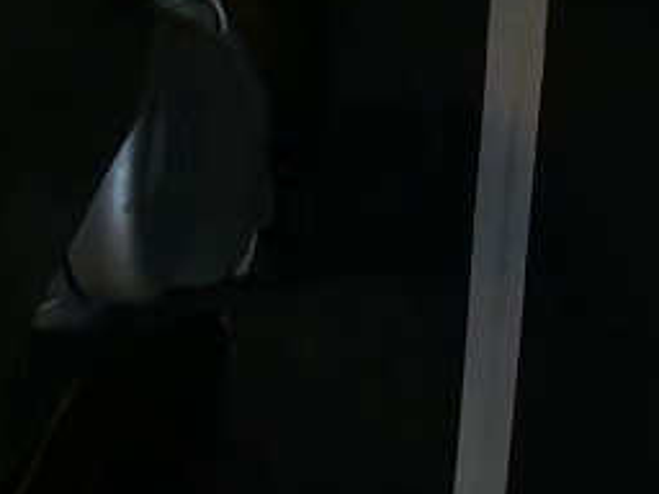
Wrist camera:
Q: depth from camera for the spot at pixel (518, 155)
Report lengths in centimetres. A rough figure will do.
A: 53 cm.
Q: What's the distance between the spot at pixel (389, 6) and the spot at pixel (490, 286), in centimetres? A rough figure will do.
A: 16 cm.
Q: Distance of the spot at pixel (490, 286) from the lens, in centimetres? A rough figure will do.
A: 55 cm.
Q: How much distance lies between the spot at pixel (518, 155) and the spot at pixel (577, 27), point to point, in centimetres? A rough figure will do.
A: 7 cm.
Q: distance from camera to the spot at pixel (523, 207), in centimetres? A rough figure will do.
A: 54 cm.
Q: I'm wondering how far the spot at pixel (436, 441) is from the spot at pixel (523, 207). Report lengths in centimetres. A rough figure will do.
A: 14 cm.
